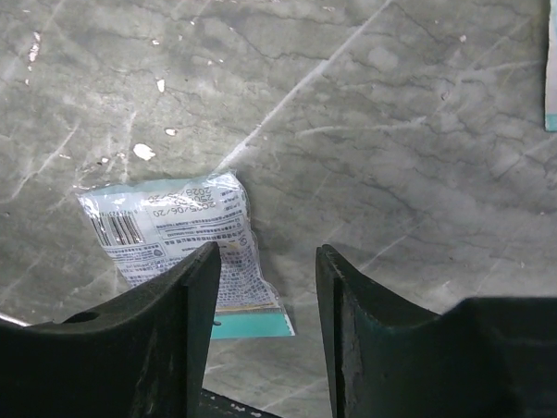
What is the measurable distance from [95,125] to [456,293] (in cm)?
17.3

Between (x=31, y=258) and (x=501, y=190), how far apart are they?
0.221m

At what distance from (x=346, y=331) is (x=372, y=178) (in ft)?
0.247

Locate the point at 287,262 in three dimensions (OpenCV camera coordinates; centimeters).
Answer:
(0.4, 2.4, 16.8)

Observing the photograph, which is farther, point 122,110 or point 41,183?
point 41,183

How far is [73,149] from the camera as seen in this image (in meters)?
0.152

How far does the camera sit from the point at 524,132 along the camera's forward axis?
0.128m

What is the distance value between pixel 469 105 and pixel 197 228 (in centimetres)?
11.2

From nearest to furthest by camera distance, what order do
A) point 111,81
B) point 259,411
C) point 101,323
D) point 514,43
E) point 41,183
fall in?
point 101,323 < point 514,43 < point 111,81 < point 41,183 < point 259,411

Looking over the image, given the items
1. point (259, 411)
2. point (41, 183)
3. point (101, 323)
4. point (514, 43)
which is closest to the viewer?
point (101, 323)

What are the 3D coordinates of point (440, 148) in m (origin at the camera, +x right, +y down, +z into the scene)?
(0.060, -0.023, 0.134)

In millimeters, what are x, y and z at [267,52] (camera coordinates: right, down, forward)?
(-4, -54, 125)

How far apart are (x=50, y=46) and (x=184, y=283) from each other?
10.5cm

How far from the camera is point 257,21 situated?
0.121 metres

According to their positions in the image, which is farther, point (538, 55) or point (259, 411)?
point (259, 411)

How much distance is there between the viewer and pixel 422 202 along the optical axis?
146 millimetres

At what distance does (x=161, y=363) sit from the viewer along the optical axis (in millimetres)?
80

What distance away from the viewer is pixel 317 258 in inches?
5.64

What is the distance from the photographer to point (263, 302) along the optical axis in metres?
0.177

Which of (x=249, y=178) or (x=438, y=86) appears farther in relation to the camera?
(x=249, y=178)

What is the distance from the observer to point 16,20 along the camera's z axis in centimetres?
13.0

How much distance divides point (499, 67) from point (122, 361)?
0.136m

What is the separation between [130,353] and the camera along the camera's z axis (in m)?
0.064
